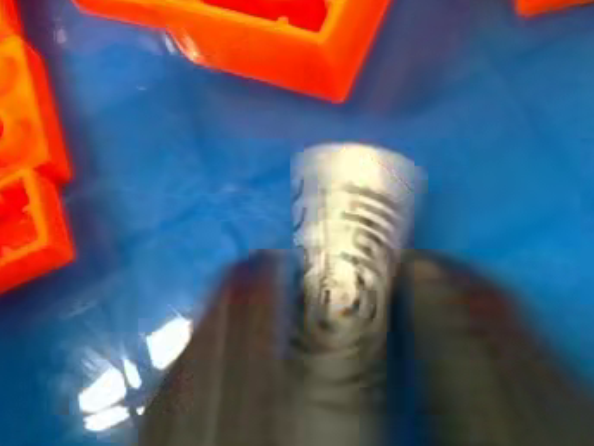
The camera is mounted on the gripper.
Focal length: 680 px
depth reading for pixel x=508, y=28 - 12.1 cm
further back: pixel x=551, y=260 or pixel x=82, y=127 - Pixel x=82, y=127
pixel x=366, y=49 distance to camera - 12.2 cm
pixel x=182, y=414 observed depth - 6.7 cm
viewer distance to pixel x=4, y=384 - 11.6 cm
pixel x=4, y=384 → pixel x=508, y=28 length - 10.8 cm
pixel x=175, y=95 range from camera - 13.0 cm
